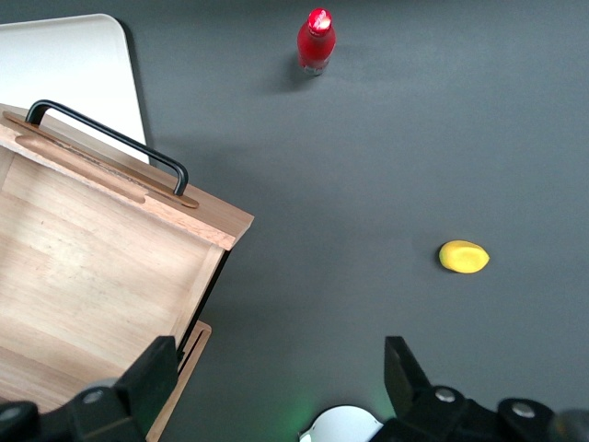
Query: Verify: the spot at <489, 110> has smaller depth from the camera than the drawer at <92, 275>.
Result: No
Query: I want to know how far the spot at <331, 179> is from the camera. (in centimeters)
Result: 63.0 cm.
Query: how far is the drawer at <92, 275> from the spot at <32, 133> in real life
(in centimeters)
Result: roughly 18.6 cm
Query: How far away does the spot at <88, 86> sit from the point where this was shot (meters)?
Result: I'd say 0.593 m.
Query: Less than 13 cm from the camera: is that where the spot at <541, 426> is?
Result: Yes
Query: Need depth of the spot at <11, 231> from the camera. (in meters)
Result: Looks like 0.432 m.
